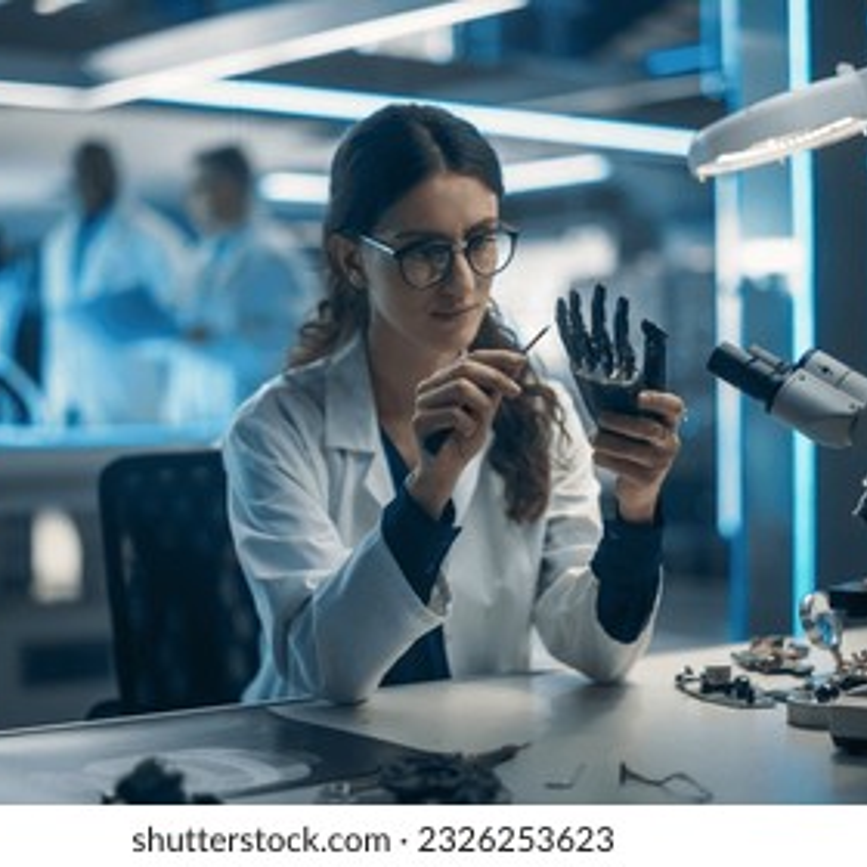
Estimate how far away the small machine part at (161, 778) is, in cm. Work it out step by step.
Edges: (102, 799), (222, 800)
Real size ≈ 9.9 cm
Size in pixels = √((222 − 102)² + (800 − 799)²) = 120 px
Focal length ≈ 1590 px
Depth = focal length × real size ÷ size in pixels = 1590 × 9.9 ÷ 120 = 131.2 cm
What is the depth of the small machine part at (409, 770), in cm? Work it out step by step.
Edges: (318, 796), (502, 781)
Real size ≈ 16.2 cm
Size in pixels = √((502 − 318)² + (796 − 781)²) = 185 px
Depth = focal length × real size ÷ size in pixels = 1590 × 16.2 ÷ 185 = 139.2 cm
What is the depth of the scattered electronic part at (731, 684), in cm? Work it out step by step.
Edges: (674, 683), (777, 701)
Real size ≈ 11.6 cm
Size in pixels = √((777 − 674)² + (701 − 683)²) = 105 px
Depth = focal length × real size ÷ size in pixels = 1590 × 11.6 ÷ 105 = 175.7 cm
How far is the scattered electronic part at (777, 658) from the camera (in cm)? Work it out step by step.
Edges: (733, 653), (809, 657)
Real size ≈ 9.4 cm
Size in pixels = √((809 − 733)² + (657 − 653)²) = 76 px
Depth = focal length × real size ÷ size in pixels = 1590 × 9.4 ÷ 76 = 196.7 cm
